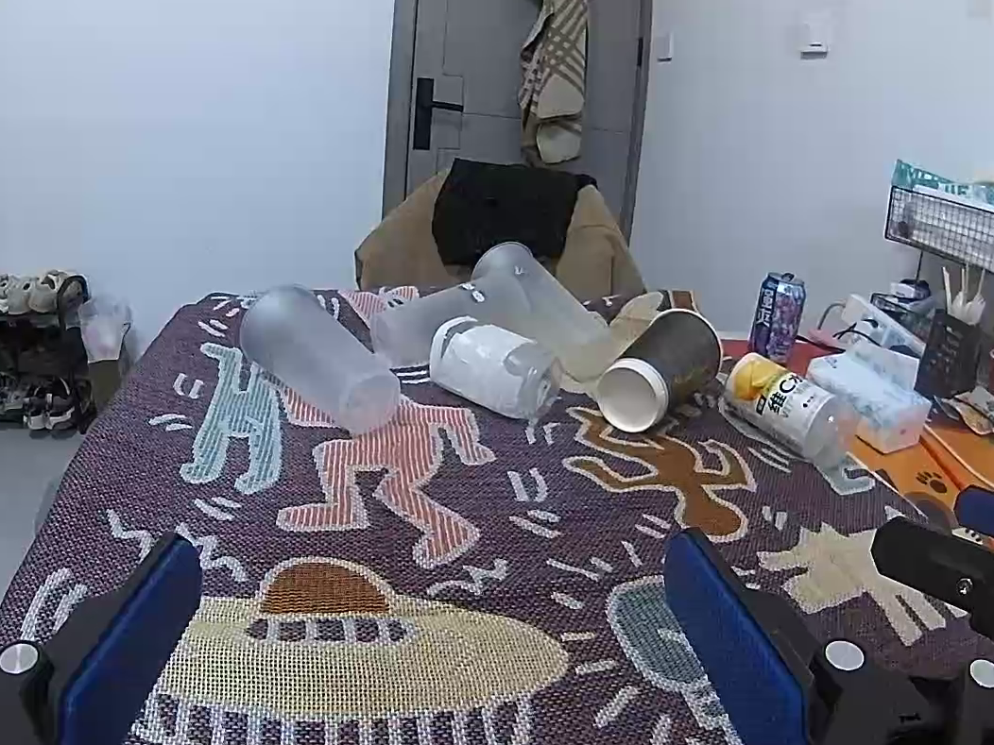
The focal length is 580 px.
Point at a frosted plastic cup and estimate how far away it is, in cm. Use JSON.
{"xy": [290, 337], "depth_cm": 48.3}
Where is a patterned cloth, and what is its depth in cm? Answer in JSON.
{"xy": [432, 725], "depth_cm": 22.5}
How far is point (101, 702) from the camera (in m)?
0.066
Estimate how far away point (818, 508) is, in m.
0.378
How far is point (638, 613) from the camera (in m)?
0.293
